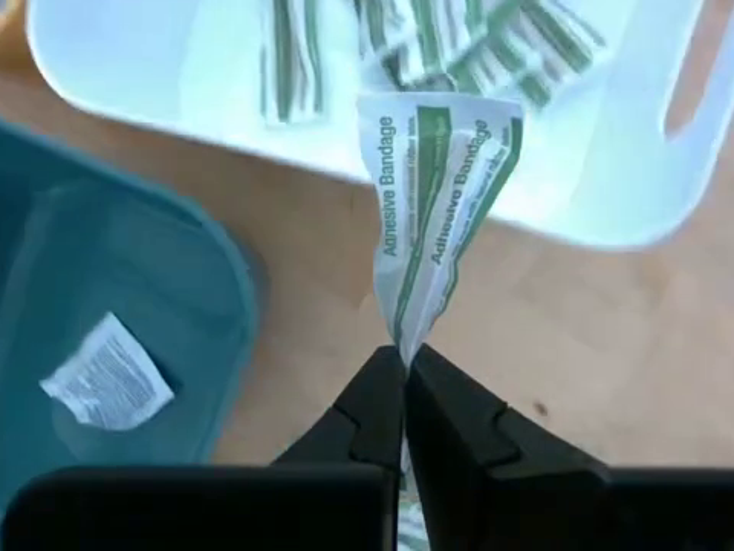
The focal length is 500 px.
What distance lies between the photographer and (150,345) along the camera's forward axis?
22.4 cm

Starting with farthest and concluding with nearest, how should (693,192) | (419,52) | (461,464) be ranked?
(419,52) > (693,192) > (461,464)

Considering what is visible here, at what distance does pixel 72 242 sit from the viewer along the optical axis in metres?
0.223

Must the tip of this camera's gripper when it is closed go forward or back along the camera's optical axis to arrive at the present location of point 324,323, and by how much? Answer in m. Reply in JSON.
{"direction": "forward", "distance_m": 0.110}

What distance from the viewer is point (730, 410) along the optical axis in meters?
0.212

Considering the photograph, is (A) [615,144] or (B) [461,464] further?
(A) [615,144]

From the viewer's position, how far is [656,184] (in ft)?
0.480

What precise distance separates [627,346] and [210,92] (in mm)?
210

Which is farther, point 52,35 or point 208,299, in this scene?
point 208,299

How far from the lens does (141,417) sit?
8.80 inches

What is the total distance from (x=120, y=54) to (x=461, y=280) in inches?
6.23

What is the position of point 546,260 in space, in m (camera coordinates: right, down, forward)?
(0.076, -0.006, 0.212)

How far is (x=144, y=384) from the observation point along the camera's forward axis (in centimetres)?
22.1

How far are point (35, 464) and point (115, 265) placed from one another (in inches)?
4.22

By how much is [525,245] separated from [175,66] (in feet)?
0.557

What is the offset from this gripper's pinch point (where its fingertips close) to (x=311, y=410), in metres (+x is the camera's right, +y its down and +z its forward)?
(-0.033, 0.042, 0.114)

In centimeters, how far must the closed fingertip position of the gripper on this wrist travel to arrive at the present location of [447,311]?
11.0

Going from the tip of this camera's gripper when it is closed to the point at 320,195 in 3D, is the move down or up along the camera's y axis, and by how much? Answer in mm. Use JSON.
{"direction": "up", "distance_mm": 54}

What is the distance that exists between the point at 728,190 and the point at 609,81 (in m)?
0.066

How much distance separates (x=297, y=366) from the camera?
0.728ft

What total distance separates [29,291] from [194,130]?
13.7 cm

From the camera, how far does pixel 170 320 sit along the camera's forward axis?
0.731ft

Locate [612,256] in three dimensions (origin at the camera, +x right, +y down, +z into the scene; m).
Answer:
(0.103, -0.008, 0.210)

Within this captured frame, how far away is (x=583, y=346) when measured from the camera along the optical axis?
213 mm

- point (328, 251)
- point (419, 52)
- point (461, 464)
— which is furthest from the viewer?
point (328, 251)

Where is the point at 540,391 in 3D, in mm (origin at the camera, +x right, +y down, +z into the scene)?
(75, 50, 216)

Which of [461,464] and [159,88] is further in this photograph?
[159,88]
